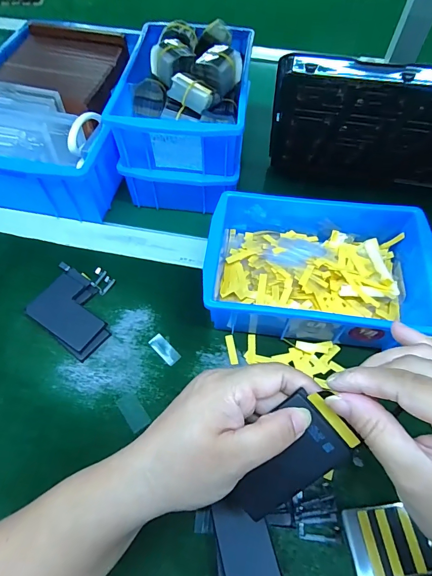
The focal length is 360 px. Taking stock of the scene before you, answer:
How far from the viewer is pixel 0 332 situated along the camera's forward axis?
34.4 cm

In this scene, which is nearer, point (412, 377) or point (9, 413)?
point (412, 377)

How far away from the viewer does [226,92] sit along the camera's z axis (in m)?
0.369

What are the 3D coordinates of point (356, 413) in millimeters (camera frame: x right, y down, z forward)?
(75, 67, 190)

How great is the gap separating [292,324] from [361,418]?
165 millimetres

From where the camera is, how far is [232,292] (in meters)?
0.349

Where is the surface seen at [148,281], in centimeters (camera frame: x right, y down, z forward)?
(-7.2, -0.7, 37.8)

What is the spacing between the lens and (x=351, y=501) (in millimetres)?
275

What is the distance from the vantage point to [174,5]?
0.722 metres

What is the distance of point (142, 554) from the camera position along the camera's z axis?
0.259m

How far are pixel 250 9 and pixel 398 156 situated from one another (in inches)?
22.07

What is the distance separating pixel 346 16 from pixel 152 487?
93.2 centimetres

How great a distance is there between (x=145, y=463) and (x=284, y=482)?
0.089 meters

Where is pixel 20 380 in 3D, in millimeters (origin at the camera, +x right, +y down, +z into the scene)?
(-177, 84, 321)

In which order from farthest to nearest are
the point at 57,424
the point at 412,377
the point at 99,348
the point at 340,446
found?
the point at 99,348 > the point at 57,424 > the point at 340,446 > the point at 412,377

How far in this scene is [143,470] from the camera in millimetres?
184

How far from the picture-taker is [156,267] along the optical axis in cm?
38.4

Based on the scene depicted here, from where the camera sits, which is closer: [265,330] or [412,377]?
[412,377]

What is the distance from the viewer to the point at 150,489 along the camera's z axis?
18.1 cm

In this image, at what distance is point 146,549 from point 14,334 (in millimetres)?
221

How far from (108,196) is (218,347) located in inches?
8.95

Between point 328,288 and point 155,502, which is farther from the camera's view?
point 328,288

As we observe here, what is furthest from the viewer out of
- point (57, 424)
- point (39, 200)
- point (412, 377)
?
point (39, 200)
